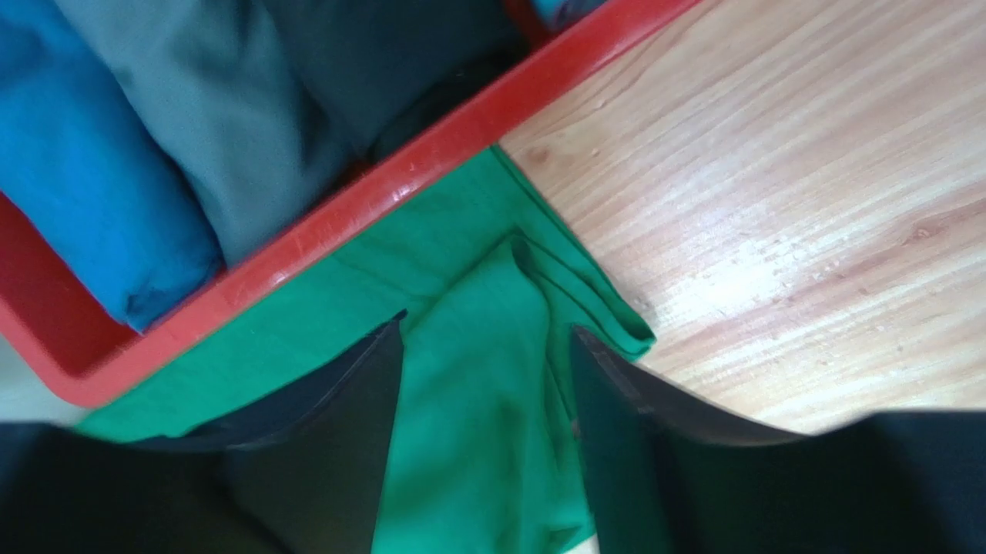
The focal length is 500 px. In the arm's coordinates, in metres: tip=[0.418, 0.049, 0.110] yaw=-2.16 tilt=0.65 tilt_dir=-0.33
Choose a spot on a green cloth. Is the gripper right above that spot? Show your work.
Green cloth: pixel (471, 258)
Going straight down, the gripper lands at: (524, 263)
Offset right in the image ≈ -0.026 m
Offset up in the image ≈ 0.002 m
Image right, in the arm's axes = (cos(yaw), sin(yaw)) = (cos(-2.16), sin(-2.16)) = (-0.556, -0.831)
Image up, in the arm's axes = (-sin(yaw), cos(yaw)) = (0.831, -0.556)
Move = offset right × image right + offset up × image up = -0.026 × (-0.556, -0.831) + 0.002 × (0.831, -0.556) = (0.016, 0.020) m
Goal = tip + move = (0.418, 0.049) + (0.016, 0.020) = (0.434, 0.069) m
Distance to move = √(0.016² + 0.020²) = 0.026 m
Lined up (within 0.02 m)? 0.026 ≥ 0.02, so no
